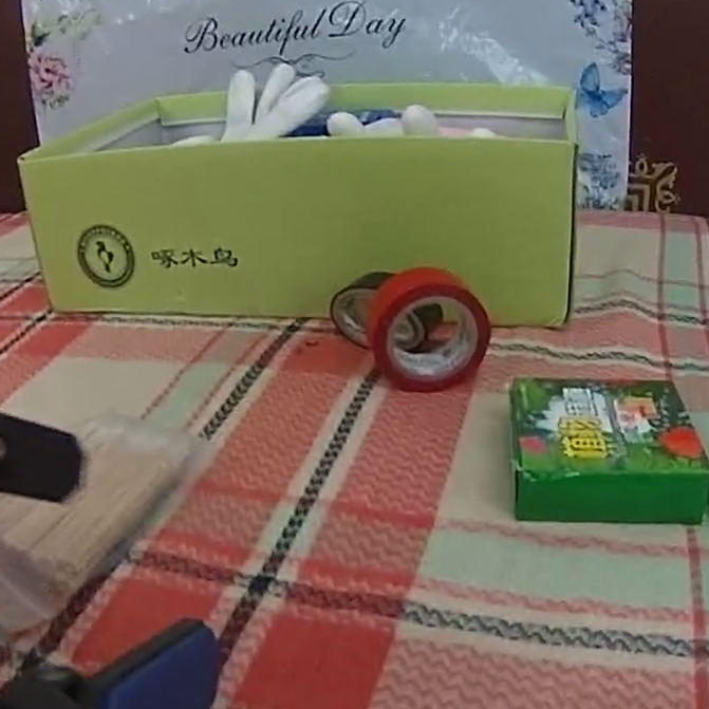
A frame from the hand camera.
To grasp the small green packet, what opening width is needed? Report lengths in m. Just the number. 0.062
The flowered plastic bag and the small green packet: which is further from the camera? flowered plastic bag
